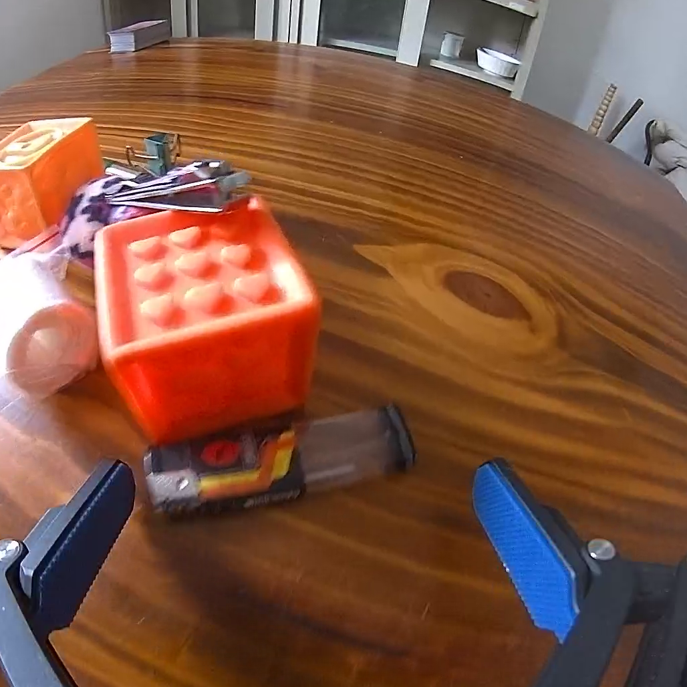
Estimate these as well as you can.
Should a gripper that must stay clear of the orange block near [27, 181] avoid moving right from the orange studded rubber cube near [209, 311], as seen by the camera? No
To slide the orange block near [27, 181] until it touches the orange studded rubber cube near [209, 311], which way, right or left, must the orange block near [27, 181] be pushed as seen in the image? Right
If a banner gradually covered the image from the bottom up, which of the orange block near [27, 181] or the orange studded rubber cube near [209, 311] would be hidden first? The orange studded rubber cube
